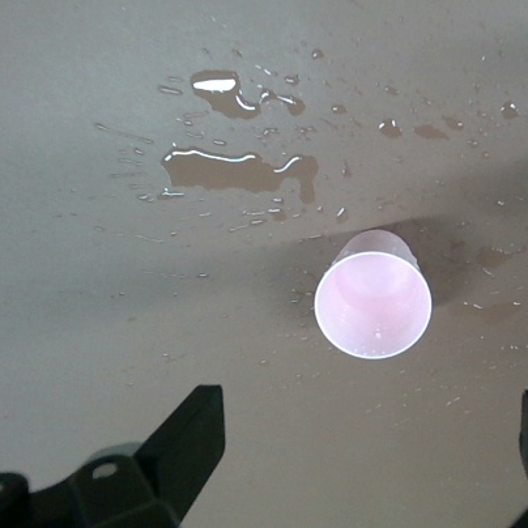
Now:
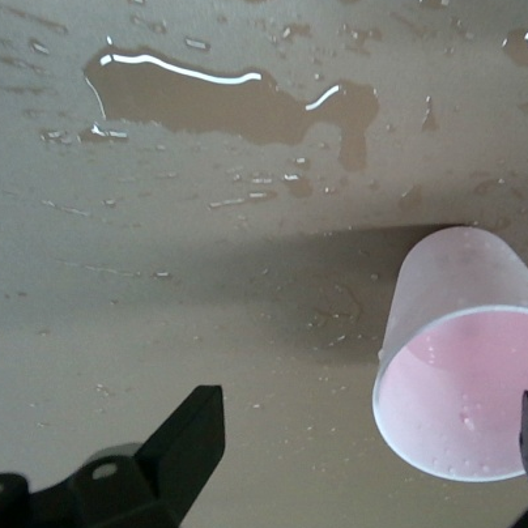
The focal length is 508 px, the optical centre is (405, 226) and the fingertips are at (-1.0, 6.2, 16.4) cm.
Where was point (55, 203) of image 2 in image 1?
[143, 236]
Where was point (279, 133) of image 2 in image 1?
[265, 186]
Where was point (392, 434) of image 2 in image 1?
[329, 332]
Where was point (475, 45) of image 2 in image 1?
[365, 129]
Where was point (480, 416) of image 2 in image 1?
[383, 331]
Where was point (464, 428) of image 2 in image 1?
[374, 336]
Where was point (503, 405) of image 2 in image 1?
[397, 324]
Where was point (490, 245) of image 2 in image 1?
[384, 234]
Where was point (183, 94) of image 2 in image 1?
[213, 169]
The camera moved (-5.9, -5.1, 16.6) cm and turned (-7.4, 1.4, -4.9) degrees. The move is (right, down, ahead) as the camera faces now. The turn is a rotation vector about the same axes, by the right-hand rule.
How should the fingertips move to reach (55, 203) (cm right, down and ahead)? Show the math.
Same point in image 1: (143, 236)
Lens distortion: small
Corrected for the turn = (143, 236) rotated by (7.4, -1.4, 4.9) degrees = (128, 146)
Disparity in x = 128 - 55 = 73 px
Pixels from centre = 128 - 405 = -277 px
Depth = (focal length × move right - pixels from centre × move ahead) / disparity = (508 × (-5.9) - (-277) × 16.6) / 73 = (-2997.2 - (-4598.2)) / 73 = 1601 / 73 = 21.9 cm
Right of the camera ≈ -15.3 cm
Down from the camera ≈ -1.0 cm
Offset = (right, down, depth) - fingertips = (-15.3, -1.0, 21.9) - (-1.0, 6.2, 16.4) = (-14.3, -7.2, 5.5) cm
Between the fingers? no
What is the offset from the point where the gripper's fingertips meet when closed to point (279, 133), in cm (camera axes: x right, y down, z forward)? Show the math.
Same point in image 1: (265, 186)
Lens distortion: small
Corrected for the turn = (265, 186) rotated by (7.4, -1.4, 4.9) degrees = (255, 106)
Disparity in y = 106 - 133 = -27 px
Pixels from centre = 106 - 226 = -120 px
Depth = (focal length × move down - pixels from centre × move ahead) / disparity = (508 × (-5.1) - (-120) × 16.6) / (-27) = (-2590.8 - (-1992)) / (-27) = -598.8 / (-27) = 22.2 cm
Right of the camera = (x - centre x) × depth / focal length = (279 - 405) × 22.2 / 508 = -5.5 cm
Down from the camera = (y - centre y) × depth / focal length = (133 - 226) × 22.2 / 508 = -4.1 cm
Offset = (right, down, depth) - fingertips = (-5.5, -4.1, 22.2) - (-1.0, 6.2, 16.4) = (-4.5, -10.3, 5.8) cm
Between the fingers? no
